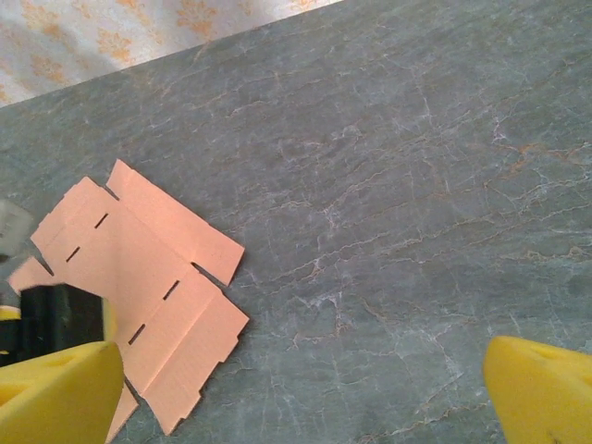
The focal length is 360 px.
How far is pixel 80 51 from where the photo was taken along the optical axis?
0.537m

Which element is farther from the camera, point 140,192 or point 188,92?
point 188,92

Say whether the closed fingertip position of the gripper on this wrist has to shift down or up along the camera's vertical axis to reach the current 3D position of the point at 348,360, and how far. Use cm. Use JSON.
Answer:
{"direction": "down", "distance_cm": 5.7}

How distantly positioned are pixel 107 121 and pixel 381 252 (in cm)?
42.9

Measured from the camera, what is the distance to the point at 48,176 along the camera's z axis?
18.94 inches

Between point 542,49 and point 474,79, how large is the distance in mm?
57

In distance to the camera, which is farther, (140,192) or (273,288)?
(140,192)

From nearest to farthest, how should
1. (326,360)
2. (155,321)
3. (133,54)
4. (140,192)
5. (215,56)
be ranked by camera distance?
1. (326,360)
2. (155,321)
3. (140,192)
4. (215,56)
5. (133,54)

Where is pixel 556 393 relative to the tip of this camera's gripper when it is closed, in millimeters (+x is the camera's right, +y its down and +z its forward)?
(49, -2, -24)

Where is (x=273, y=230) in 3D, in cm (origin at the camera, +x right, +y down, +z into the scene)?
(-2.2, 1.0, 30.6)

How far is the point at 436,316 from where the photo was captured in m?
0.229

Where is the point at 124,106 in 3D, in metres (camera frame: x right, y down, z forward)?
(-0.243, -0.155, 0.497)

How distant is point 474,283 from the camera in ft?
0.754

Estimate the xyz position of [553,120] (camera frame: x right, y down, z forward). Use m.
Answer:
(0.187, -0.073, 0.264)

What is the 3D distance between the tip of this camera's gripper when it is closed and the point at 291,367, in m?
0.166

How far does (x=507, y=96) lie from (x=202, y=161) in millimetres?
289

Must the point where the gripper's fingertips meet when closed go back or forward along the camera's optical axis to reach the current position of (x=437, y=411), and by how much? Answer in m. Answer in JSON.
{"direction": "forward", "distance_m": 0.111}

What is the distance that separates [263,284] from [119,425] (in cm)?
15.0

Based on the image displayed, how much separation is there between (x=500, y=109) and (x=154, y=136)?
1.206ft

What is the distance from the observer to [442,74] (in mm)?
323

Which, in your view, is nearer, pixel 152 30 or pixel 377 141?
pixel 377 141

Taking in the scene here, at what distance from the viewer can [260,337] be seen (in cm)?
26.4

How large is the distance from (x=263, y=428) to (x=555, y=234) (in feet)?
0.737

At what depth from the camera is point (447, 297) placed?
0.761 ft

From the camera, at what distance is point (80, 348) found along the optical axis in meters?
0.086

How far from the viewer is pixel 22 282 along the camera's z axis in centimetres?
39.1

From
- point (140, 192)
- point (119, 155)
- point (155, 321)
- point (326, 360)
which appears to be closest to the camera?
point (326, 360)
